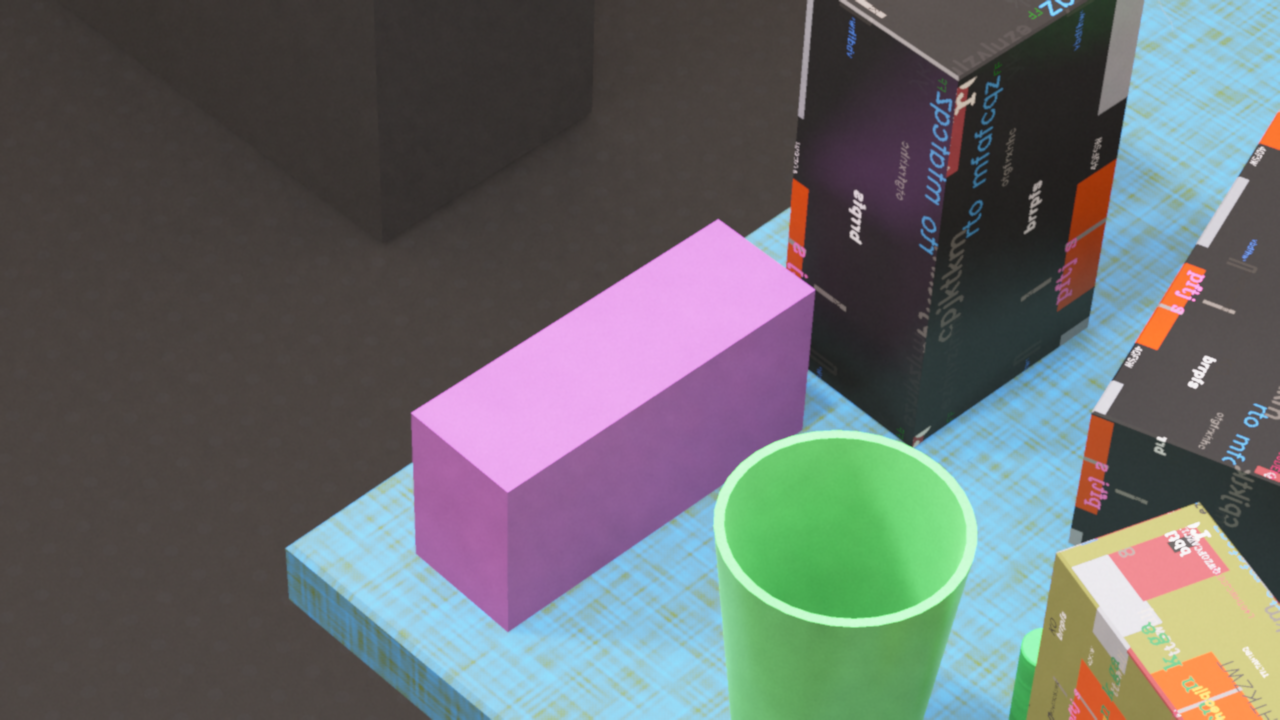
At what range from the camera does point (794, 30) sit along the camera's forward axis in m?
2.52

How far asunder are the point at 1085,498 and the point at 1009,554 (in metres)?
0.03

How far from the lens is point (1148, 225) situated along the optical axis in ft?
4.03

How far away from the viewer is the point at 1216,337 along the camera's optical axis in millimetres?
1096

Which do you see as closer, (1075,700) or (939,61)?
(1075,700)

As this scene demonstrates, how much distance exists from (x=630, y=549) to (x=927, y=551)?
0.462 feet

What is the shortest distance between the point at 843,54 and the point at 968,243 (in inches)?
3.06

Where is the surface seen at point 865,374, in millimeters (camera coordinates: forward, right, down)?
(1144, 78, 5)

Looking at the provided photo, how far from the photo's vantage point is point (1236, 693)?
84.5 cm

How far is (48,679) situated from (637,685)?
1.06 m

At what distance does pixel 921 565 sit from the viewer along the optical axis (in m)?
1.01

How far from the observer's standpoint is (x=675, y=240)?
7.726 ft

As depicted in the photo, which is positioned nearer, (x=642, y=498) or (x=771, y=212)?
(x=642, y=498)

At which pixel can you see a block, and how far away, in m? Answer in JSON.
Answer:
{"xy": [609, 422], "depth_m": 1.056}

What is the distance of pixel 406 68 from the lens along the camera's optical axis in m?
2.25

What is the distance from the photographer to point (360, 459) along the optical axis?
2.20m

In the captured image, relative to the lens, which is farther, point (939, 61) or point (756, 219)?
point (756, 219)

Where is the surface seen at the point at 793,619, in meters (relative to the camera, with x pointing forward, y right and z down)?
(0.944, 0.044, 0.074)
